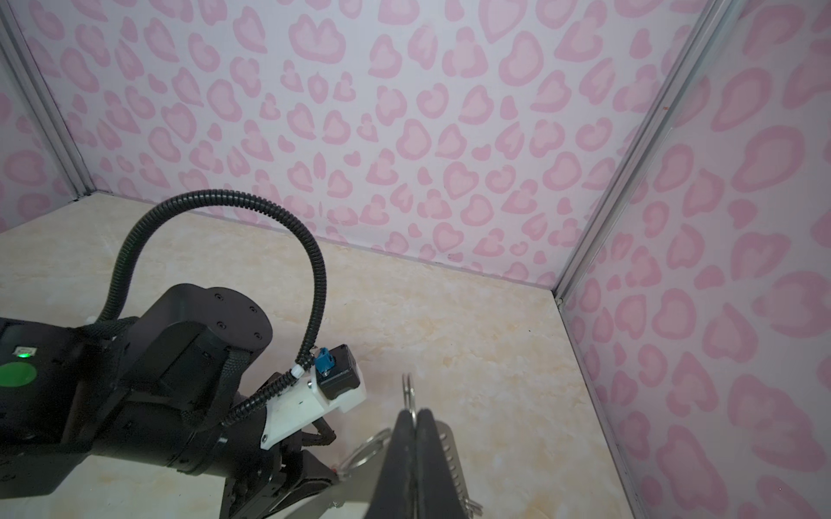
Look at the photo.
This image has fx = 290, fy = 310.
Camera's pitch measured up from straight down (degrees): 54
